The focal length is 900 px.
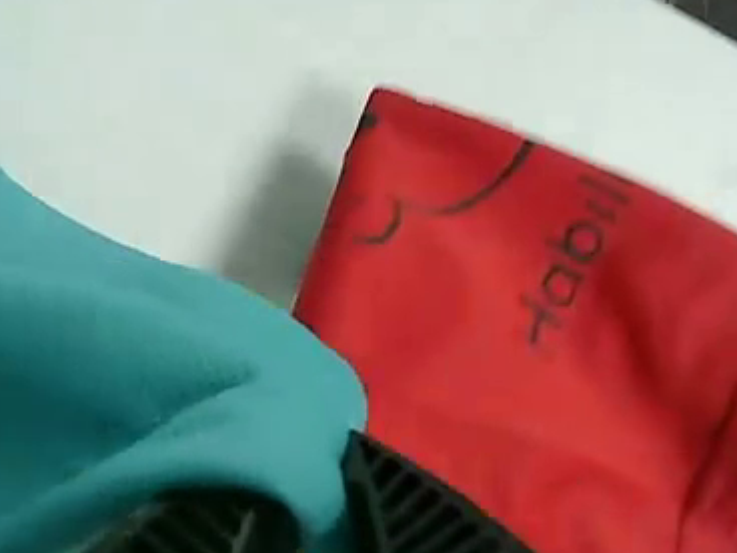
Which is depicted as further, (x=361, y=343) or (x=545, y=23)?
(x=545, y=23)

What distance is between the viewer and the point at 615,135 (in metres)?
0.381

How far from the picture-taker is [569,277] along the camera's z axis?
0.942ft

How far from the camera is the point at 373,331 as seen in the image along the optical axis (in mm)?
249

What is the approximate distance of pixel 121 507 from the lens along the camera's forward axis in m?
0.120

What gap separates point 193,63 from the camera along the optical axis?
0.323 m

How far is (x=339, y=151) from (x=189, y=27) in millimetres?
68

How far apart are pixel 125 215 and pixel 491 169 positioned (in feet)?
0.391

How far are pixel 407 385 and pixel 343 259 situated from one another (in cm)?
4.2

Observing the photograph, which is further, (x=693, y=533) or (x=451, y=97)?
(x=451, y=97)

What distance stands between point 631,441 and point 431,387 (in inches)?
2.78

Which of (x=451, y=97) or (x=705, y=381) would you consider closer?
(x=705, y=381)

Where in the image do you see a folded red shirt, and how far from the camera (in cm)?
(575, 363), 27.9 cm

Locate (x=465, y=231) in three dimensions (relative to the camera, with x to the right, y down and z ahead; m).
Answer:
(0.030, -0.014, 0.281)

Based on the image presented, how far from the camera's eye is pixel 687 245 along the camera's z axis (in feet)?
0.933

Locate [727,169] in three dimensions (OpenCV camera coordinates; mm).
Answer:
(156, -46, 396)

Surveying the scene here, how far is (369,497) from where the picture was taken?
116mm

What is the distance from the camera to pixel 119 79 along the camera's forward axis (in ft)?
1.021
